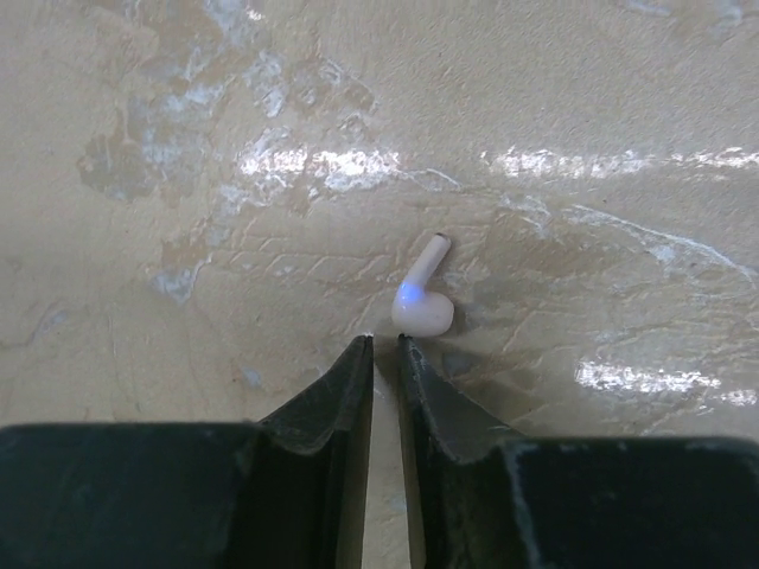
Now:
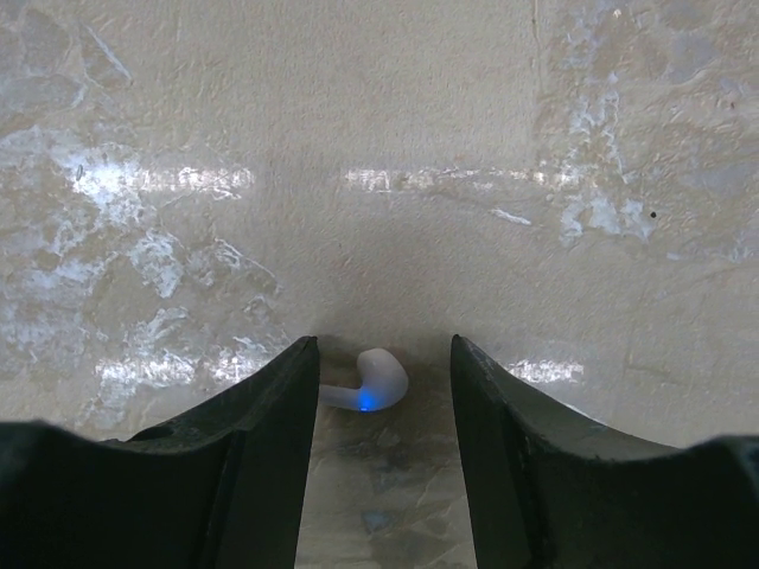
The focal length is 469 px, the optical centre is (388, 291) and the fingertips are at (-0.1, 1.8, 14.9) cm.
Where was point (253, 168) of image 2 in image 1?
out of view
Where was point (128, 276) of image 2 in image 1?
[242, 97]
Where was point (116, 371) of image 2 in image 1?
[226, 190]
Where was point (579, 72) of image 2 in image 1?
out of view
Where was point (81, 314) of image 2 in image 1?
[202, 135]
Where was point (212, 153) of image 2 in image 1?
out of view
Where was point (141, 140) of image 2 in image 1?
out of view
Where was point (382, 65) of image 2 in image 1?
out of view
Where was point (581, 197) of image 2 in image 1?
out of view
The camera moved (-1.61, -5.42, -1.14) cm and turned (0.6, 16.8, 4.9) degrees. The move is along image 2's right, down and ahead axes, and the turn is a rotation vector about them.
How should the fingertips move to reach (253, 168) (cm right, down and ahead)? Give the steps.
In image 1: out of view, so can't triangulate
Depth by eye ≈ 14.6 cm
Right of the camera = (x − centre x) × depth / focal length = (253 − 388) × 14.6 / 469 = -4.2 cm
Down from the camera = (y − centre y) × depth / focal length = (168 − 291) × 14.6 / 469 = -3.8 cm
Offset = (right, down, depth) − fingertips = (-4.2, -3.8, 14.6) − (-0.1, 1.8, 14.9) = (-4.1, -5.6, -0.3) cm
Would the fingertips close on that exact spot? no
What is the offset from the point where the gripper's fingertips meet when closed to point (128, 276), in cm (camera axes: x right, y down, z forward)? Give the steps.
In image 1: (242, 97)
Lens distortion: small
With the camera's turn undone = (242, 97) rotated by (-0.6, -16.8, -4.9) degrees = (52, 94)
Shift in y = 94 − 276 = -182 px
Pixels from centre = 94 − 291 = -197 px
Depth = (focal length × move down − pixels from centre × move ahead) / shift = (469 × (-5.42) − (-197) × (-1.14)) / (-182) = (-2541.98 − 224.58) / (-182) = -2766.56 / (-182) = 15.2 cm
Right of the camera = (x − centre x) × depth / focal length = (128 − 388) × 15.2 / 469 = -8.4 cm
Down from the camera = (y − centre y) × depth / focal length = (276 − 291) × 15.2 / 469 = -0.5 cm
Offset = (right, down, depth) − fingertips = (-8.4, -0.5, 15.2) − (-0.1, 1.8, 14.9) = (-8.3, -2.3, 0.3) cm
Would the fingertips close on that exact spot? no
